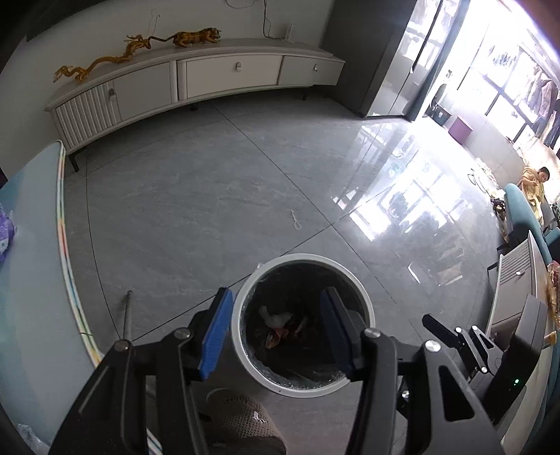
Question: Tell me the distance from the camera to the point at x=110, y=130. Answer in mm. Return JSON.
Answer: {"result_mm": 678}

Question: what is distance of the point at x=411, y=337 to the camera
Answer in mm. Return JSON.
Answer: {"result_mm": 595}

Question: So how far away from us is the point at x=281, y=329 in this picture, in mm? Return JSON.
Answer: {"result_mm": 489}

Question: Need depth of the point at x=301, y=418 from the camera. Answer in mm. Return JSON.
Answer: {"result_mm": 421}

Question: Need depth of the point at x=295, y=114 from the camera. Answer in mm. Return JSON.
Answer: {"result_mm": 1172}

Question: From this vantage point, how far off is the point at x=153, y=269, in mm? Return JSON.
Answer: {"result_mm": 560}

